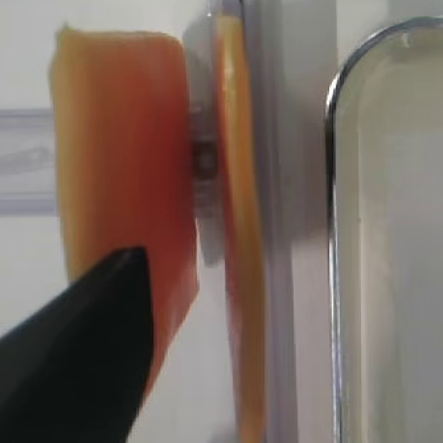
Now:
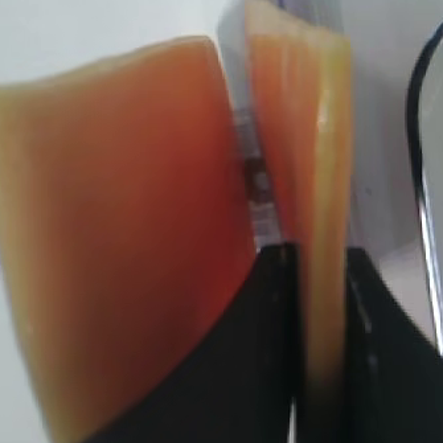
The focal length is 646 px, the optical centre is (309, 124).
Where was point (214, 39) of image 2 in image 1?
[181, 42]
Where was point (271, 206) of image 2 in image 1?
[209, 183]
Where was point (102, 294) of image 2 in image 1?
[110, 189]
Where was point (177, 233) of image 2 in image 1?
[152, 171]
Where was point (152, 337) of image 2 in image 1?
[132, 236]
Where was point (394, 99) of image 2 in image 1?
[317, 108]
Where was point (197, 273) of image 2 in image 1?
[160, 206]
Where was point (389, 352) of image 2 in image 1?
on the gripper
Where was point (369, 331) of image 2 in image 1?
on the gripper
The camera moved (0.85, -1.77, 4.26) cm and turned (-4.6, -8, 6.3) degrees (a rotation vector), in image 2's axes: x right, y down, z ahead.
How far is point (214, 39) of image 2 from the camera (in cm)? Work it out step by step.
In image 1: (181, 42)
Lens distortion: small
Without the rotation = (181, 42) rotated by (4.6, 8, -6.3) degrees = (261, 0)
Parallax in x = 261 − 214 = 47 px
Pixels from centre = 261 − 309 = -48 px
Depth = (focal length × move right − pixels from centre × move ahead) / parallax = (646 × 0.85 − (-48) × 4.26) / 47 = (549.1 − (-204.48)) / 47 = 753.58 / 47 = 16.0 cm
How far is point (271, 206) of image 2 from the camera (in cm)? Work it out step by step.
In image 1: (209, 183)
Lens distortion: small
Without the rotation = (209, 183) rotated by (4.6, 8, -6.3) degrees = (304, 136)
Parallax in y = 136 − 206 = -70 px
Pixels from centre = 136 − 124 = 12 px
Depth = (focal length × move down − pixels from centre × move ahead) / parallax = (646 × (-1.77) − 12 × 4.26) / (-70) = (-1143.42 − 51.12) / (-70) = -1194.54 / (-70) = 17.1 cm
